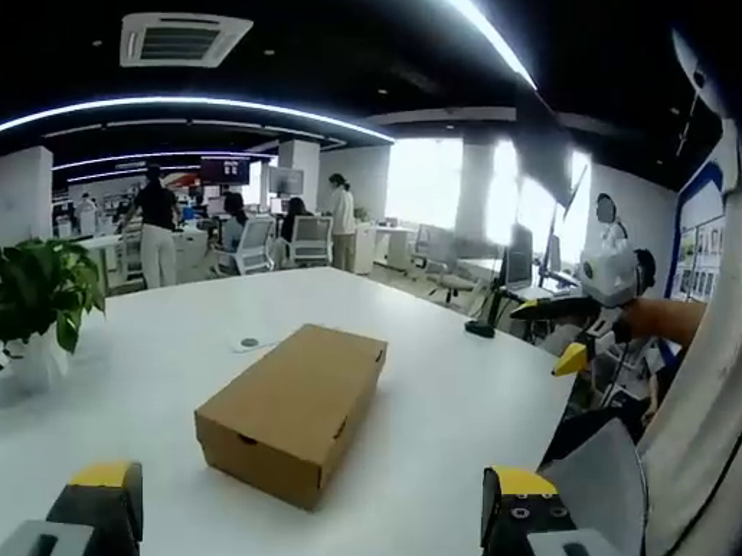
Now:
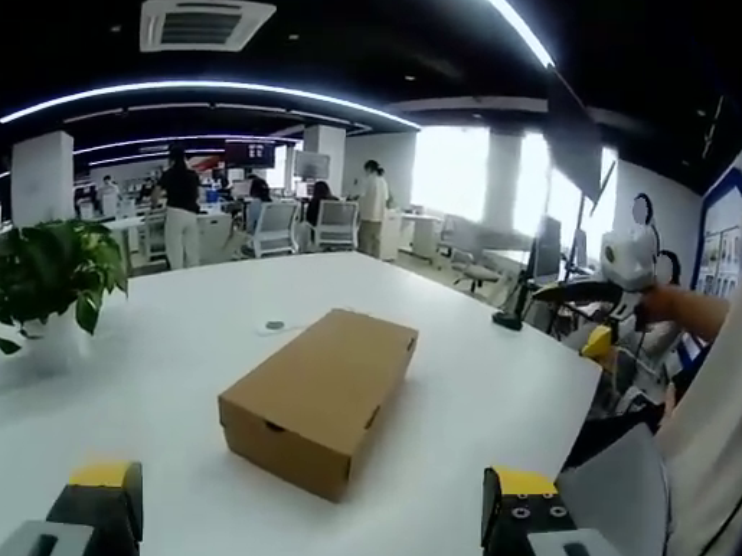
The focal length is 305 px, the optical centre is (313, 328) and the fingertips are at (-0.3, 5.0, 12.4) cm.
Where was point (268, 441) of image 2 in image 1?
[242, 453]
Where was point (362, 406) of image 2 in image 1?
[331, 417]
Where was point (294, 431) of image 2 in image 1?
[266, 443]
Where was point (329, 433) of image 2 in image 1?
[299, 444]
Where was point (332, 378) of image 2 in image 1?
[301, 391]
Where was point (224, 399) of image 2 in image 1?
[199, 414]
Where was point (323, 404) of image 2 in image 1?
[293, 416]
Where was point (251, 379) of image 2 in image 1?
[225, 394]
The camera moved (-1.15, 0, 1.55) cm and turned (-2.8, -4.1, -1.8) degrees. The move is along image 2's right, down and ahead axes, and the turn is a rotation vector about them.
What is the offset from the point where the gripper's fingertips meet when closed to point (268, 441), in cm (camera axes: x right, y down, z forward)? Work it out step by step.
Match in image 1: (242, 453)
Lens distortion: small
Corrected for the turn = (242, 453) rotated by (2.8, 4.1, 1.8) degrees = (262, 432)
Parallax in y = 432 − 441 = -9 px, too small to triangulate
Depth by eye ≈ 29.9 cm
Right of the camera ≈ -4.7 cm
Down from the camera ≈ 11.8 cm
From the fingertips = (right, down, depth) − fingertips = (-4.7, 11.8, 29.9) − (-0.3, 5.0, 12.4) = (-4.4, 6.8, 17.5) cm
Between the fingers? no
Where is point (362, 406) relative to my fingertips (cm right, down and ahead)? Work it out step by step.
Match in image 1: (331, 417)
Lens distortion: too large to triangulate
Depth by eye ≈ 31.1 cm
Right of the camera ≈ 5.1 cm
Down from the camera ≈ 8.3 cm
From the fingertips = (right, down, depth) − fingertips = (5.1, 8.3, 31.1) − (-0.3, 5.0, 12.4) = (5.4, 3.3, 18.7) cm
Between the fingers? no
